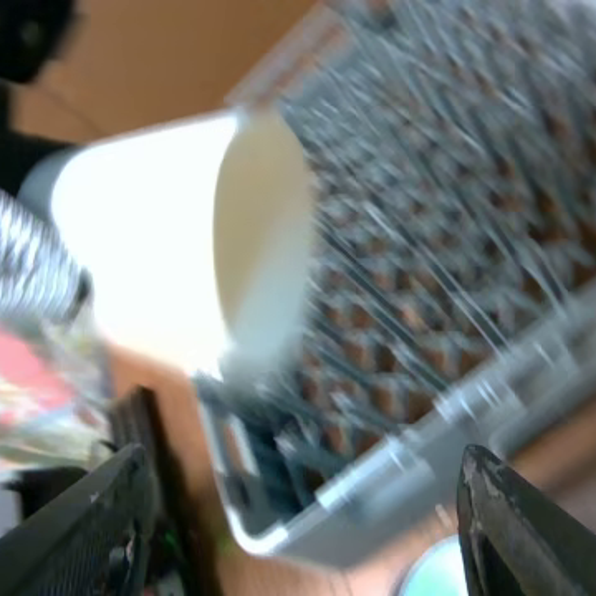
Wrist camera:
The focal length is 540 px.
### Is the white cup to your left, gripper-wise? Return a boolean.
True

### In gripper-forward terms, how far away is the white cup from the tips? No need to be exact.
6 cm forward.

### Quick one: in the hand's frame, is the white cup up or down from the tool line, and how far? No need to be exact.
Approximately 4 cm up.

